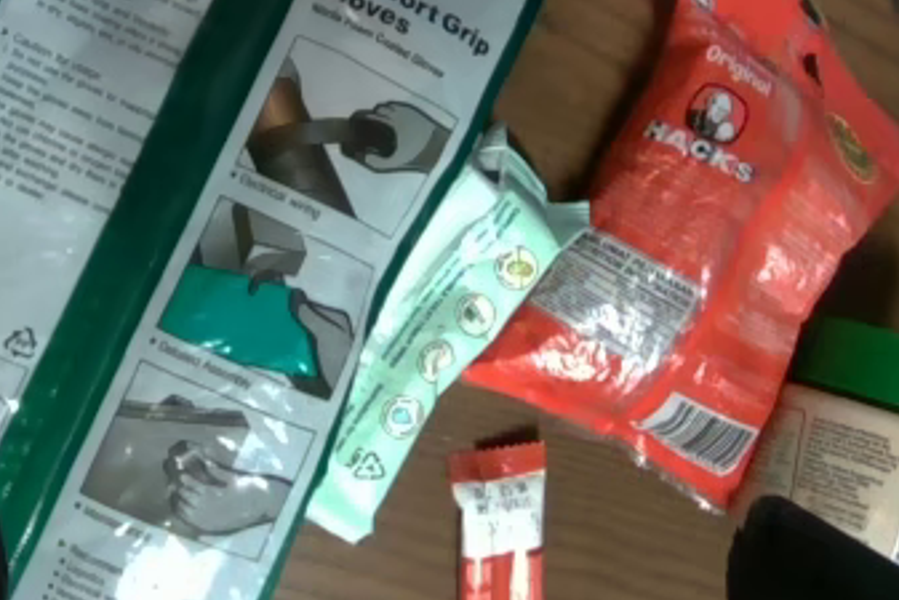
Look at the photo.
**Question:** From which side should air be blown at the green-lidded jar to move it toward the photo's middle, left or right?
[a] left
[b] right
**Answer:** [b]

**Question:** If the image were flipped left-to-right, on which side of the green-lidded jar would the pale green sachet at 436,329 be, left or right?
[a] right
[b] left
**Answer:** [a]

